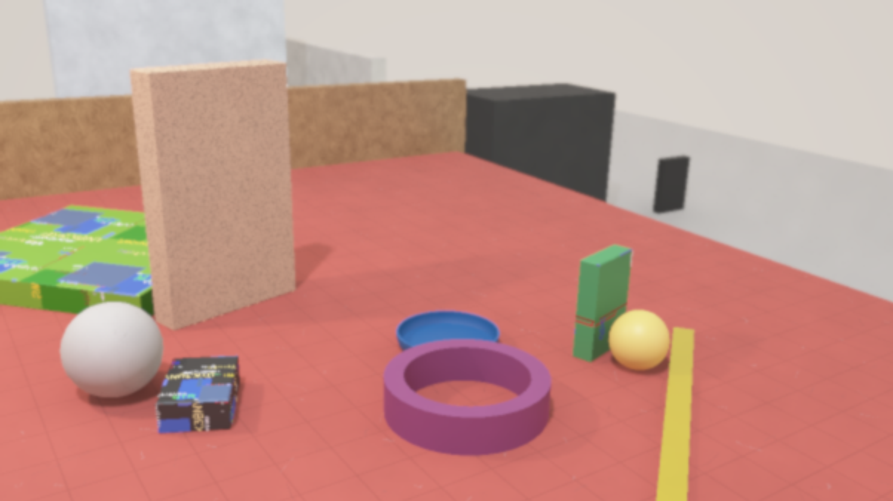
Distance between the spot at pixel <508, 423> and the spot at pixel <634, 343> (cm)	12.6
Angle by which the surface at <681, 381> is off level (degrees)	0
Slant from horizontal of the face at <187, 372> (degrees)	0
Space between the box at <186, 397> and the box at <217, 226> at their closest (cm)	8.5
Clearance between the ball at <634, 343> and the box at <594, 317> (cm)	0.6
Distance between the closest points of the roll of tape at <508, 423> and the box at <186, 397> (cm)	8.7
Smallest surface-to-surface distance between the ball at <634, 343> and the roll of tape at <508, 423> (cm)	6.3
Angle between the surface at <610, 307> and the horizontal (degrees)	90
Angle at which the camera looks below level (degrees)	19
